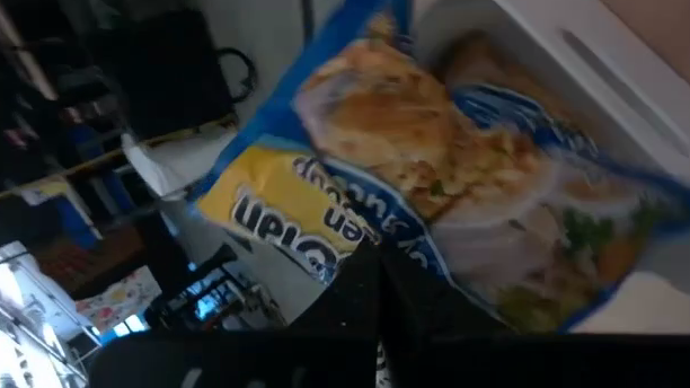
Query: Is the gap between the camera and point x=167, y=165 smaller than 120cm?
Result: no
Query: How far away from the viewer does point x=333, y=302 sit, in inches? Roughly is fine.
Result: 3in
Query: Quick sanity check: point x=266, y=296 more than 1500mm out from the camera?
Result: yes
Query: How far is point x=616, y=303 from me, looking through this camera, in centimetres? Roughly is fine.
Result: 22cm
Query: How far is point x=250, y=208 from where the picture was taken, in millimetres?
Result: 120mm
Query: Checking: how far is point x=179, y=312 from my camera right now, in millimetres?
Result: 3554mm
